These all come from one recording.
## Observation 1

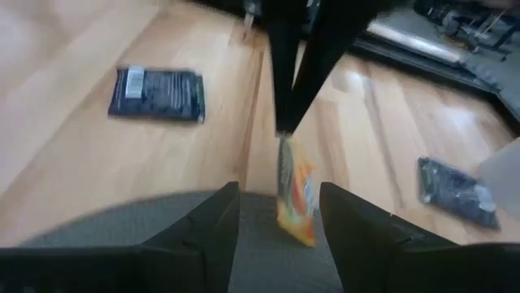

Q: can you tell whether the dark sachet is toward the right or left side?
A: Left.
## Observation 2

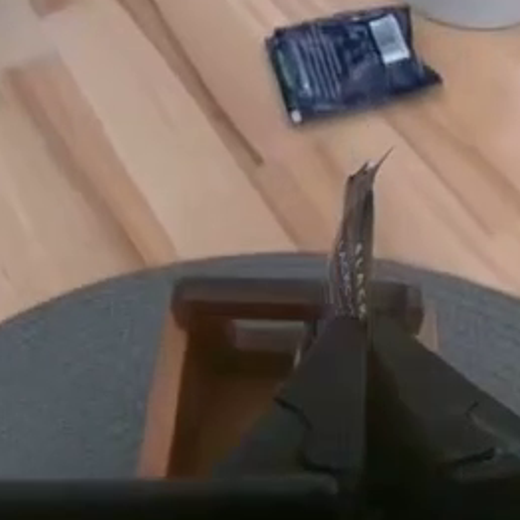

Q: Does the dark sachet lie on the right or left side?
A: Right.
